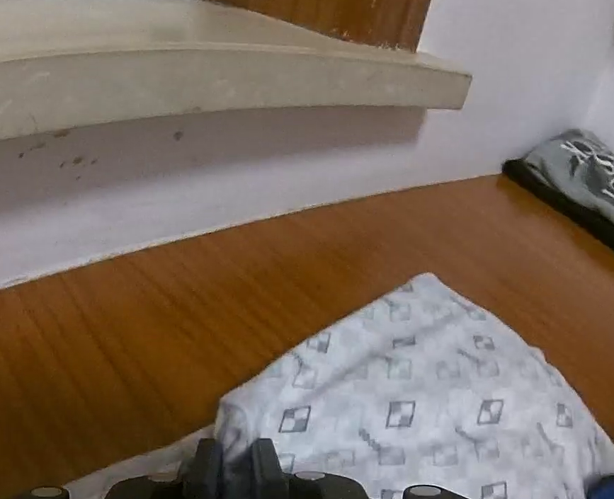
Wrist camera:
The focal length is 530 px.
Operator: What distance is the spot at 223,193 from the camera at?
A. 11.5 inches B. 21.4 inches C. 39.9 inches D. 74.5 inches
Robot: A
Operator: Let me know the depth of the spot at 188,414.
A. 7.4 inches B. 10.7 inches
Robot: A
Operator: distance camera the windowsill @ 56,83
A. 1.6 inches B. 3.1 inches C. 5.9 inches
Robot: C
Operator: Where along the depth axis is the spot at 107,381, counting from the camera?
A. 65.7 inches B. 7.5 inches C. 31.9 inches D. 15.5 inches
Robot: B
